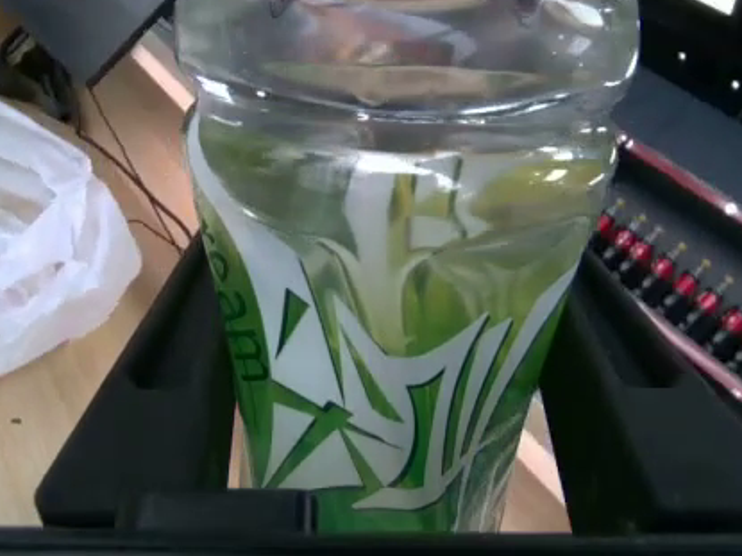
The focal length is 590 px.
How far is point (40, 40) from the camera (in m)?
0.700
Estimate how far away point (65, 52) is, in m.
0.690
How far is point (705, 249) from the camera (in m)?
1.671
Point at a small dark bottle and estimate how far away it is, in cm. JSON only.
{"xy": [674, 306], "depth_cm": 159.0}
